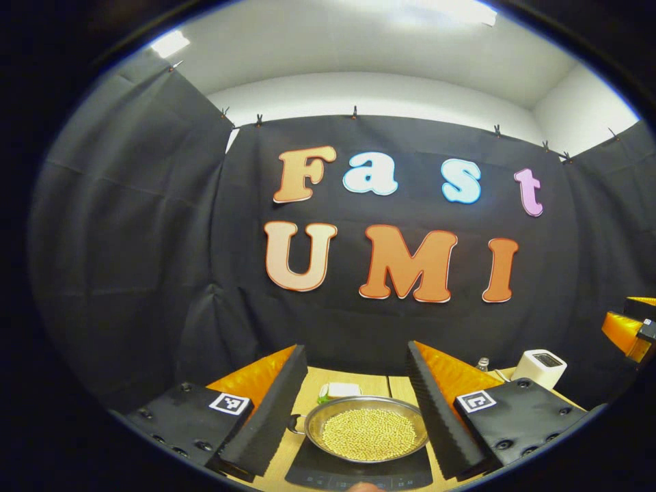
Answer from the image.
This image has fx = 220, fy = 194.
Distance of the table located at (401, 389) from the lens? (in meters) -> 0.545 m.
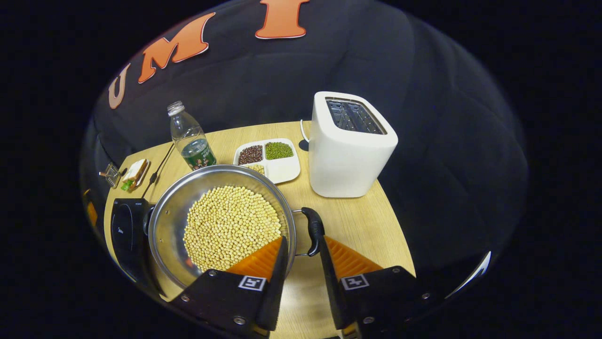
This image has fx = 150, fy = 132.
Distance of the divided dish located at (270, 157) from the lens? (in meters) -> 0.363 m.
